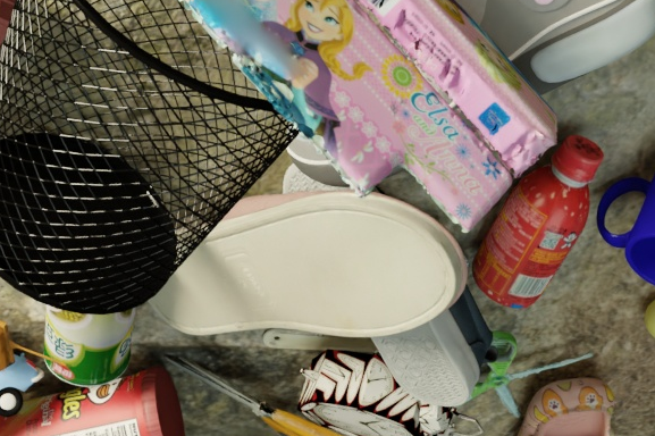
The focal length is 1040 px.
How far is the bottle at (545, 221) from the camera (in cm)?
77.2
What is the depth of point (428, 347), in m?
0.737
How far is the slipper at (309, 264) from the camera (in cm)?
72.9
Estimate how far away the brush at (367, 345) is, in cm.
89.5
